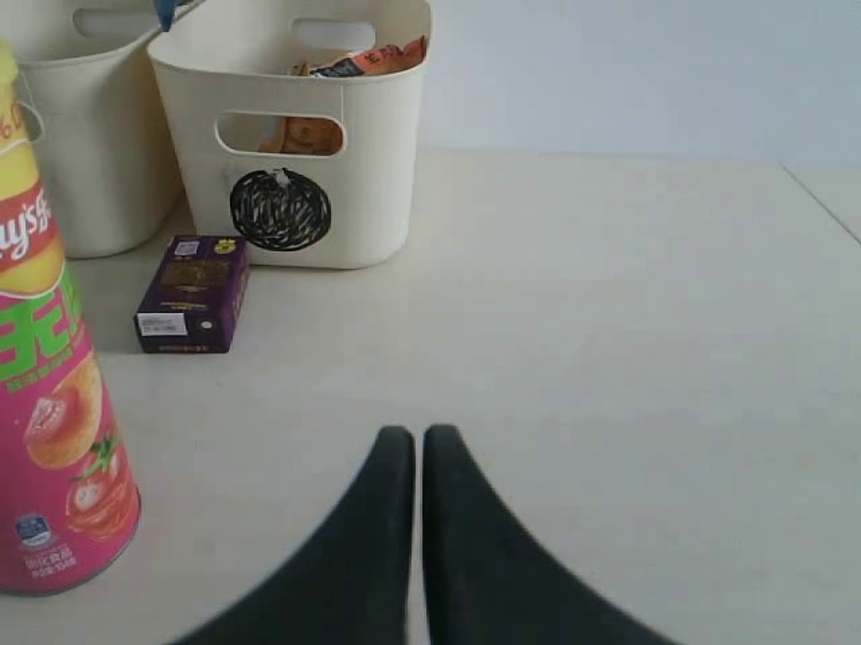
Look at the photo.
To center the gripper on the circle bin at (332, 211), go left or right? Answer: left
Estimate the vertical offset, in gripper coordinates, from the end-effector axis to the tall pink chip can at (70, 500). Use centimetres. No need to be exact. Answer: down 9 centimetres
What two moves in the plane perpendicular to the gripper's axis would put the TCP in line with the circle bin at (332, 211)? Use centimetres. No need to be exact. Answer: left 6 centimetres and down 3 centimetres
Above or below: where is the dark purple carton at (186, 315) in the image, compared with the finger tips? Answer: above
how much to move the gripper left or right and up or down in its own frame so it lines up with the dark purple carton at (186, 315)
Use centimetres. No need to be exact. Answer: left 14 centimetres and down 7 centimetres
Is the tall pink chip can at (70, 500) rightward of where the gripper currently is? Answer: no
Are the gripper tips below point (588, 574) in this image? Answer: no
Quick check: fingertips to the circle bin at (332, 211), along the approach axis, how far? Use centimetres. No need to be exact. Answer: 33 centimetres
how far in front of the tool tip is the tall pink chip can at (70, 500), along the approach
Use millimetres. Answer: 110 millimetres
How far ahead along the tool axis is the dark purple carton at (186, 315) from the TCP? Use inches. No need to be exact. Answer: 10 inches
